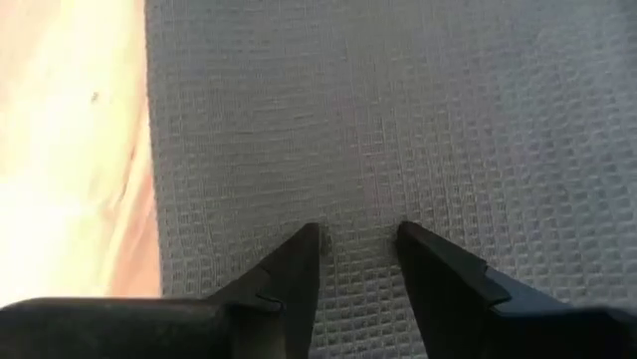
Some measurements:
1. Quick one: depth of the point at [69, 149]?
Approximately 11.9 cm.
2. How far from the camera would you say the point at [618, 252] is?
10.2 cm.
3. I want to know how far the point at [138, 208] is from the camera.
11.5 cm from the camera.
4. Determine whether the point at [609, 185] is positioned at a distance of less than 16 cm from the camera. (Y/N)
Y
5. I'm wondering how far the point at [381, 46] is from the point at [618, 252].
Estimated: 10.3 cm.
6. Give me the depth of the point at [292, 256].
Around 7.8 cm.
